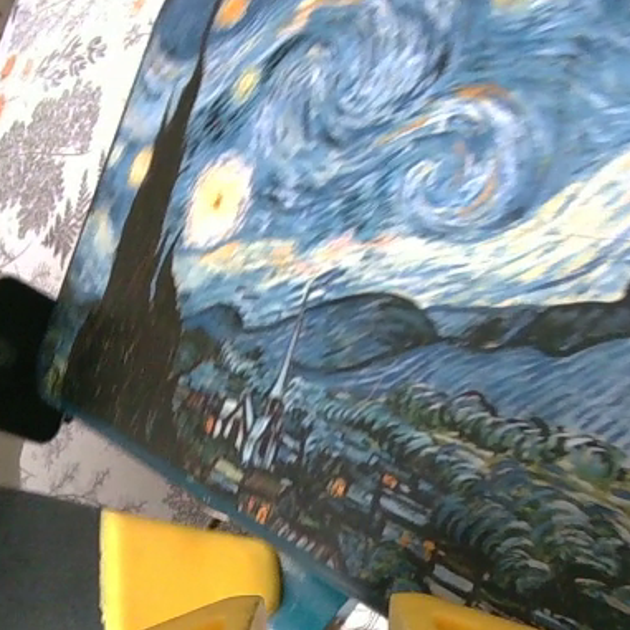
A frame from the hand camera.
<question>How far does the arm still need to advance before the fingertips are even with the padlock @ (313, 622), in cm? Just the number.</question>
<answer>3.1</answer>
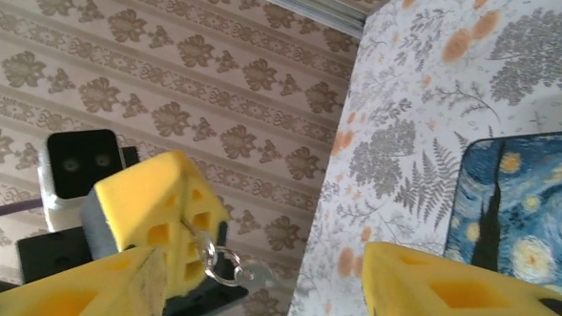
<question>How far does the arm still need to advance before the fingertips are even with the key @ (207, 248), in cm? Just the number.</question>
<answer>5.5</answer>
